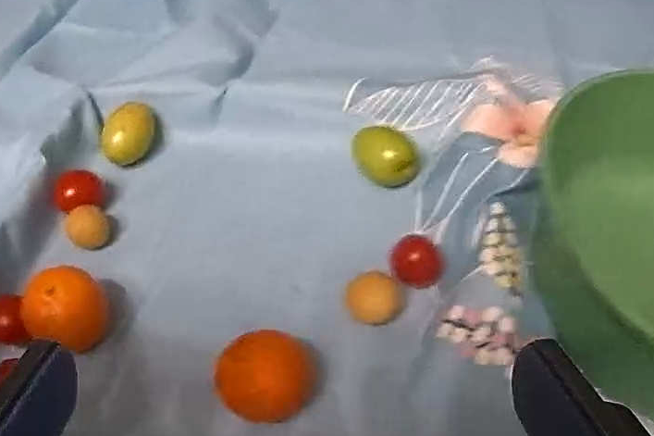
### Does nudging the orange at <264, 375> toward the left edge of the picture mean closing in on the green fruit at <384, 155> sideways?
No

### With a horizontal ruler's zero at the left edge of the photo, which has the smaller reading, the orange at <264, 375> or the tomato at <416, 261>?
The orange

